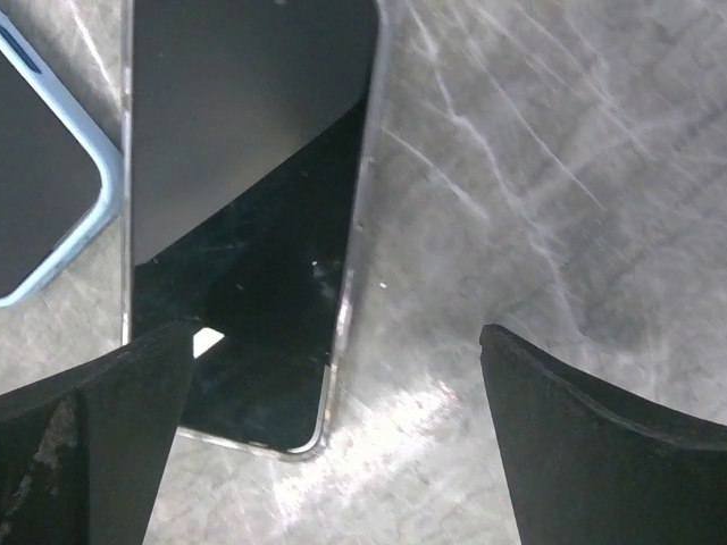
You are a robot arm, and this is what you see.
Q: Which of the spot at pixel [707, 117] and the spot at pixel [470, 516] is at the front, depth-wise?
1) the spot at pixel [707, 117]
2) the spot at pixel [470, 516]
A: 1) the spot at pixel [707, 117]
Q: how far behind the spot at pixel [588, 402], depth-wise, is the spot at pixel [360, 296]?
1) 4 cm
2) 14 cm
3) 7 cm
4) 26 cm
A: 3) 7 cm
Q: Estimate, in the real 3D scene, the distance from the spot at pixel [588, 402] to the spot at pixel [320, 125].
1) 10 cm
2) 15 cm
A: 1) 10 cm
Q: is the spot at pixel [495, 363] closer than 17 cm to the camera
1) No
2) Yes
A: 2) Yes
